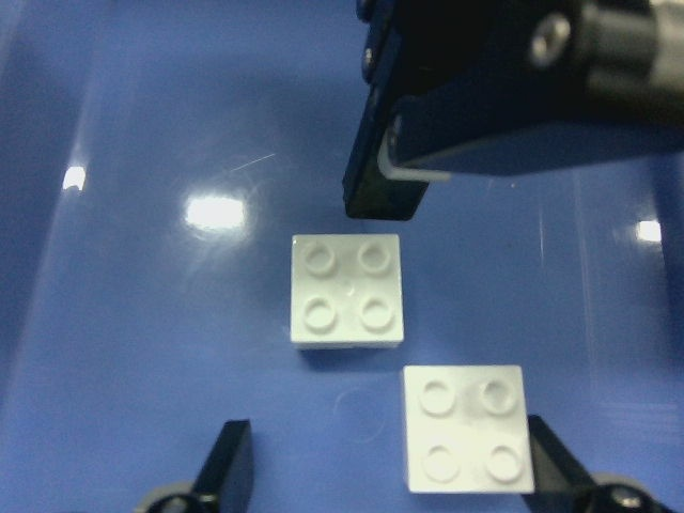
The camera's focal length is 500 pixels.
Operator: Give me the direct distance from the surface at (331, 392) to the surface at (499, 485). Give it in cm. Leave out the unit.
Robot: 5.4
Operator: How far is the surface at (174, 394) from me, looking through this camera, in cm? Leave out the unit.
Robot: 15.5
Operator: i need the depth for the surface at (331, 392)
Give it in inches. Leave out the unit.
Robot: 6.1
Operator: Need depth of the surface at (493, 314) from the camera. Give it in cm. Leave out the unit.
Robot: 16.3
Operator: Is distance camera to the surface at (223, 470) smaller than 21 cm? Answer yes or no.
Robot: Yes.
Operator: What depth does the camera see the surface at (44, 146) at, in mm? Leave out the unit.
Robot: 171
